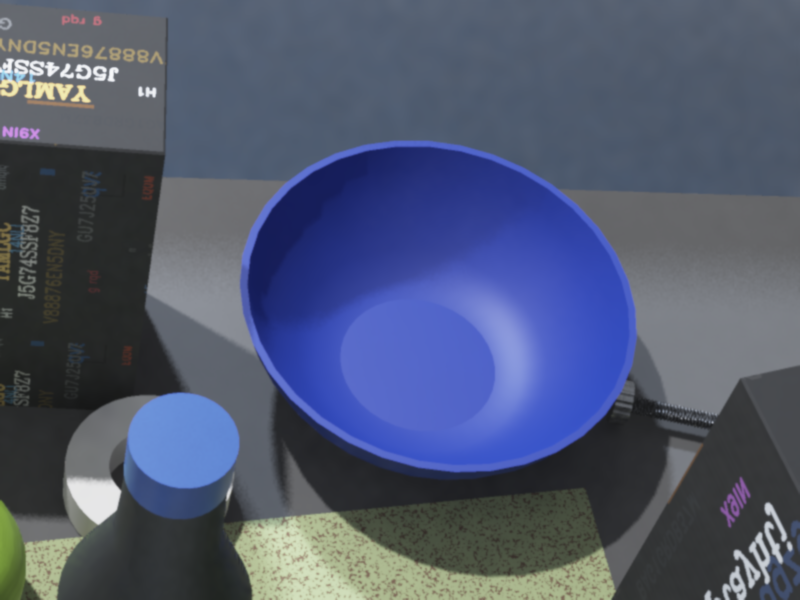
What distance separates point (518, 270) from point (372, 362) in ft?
0.26

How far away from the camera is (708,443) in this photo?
64.6cm

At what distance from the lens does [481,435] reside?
2.709 feet

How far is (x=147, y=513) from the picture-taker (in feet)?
1.78

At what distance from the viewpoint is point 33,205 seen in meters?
0.69

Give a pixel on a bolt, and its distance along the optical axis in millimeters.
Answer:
[655, 410], 841 millimeters

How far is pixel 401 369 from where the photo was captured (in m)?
0.84

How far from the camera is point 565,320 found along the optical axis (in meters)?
0.85

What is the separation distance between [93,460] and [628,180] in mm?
538

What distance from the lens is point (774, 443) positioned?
0.61 meters

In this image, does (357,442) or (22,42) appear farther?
(357,442)

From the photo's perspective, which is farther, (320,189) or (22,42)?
(320,189)

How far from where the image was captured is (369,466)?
81.4 cm

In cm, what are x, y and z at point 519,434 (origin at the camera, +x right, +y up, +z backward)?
(4.9, -5.6, -81.9)

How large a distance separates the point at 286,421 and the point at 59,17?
0.20 meters

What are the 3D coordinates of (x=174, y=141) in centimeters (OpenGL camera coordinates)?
(-13.0, 9.2, -114.4)

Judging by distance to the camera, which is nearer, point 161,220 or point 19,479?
point 19,479

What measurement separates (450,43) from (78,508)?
17.12 inches
